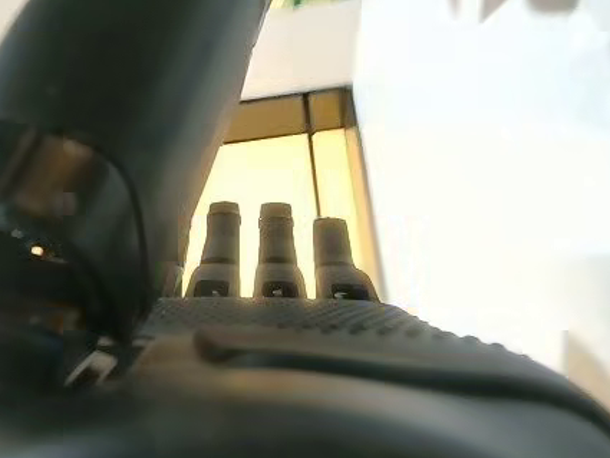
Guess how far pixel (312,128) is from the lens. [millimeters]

About 654 mm from the camera.

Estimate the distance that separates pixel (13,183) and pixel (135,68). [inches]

About 0.9 in apart.

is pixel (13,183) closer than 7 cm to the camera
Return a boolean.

true

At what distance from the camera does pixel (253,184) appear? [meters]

About 0.646 m.

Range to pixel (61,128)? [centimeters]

Estimated at 4.6 cm.

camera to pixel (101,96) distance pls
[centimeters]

It's about 4.9 cm away.

